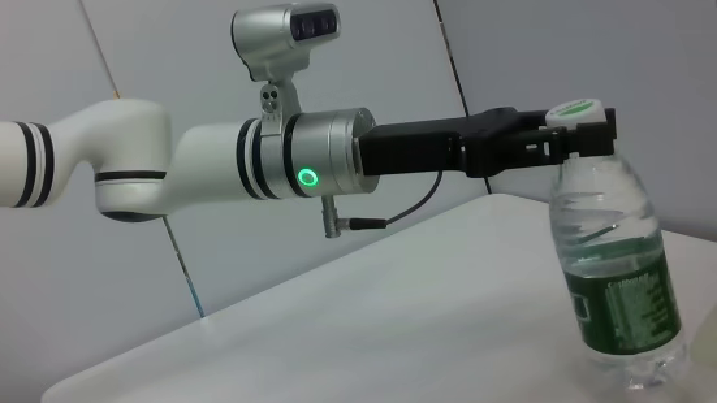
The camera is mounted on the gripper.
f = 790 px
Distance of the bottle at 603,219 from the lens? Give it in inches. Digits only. 18
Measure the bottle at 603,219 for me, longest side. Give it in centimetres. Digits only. 15
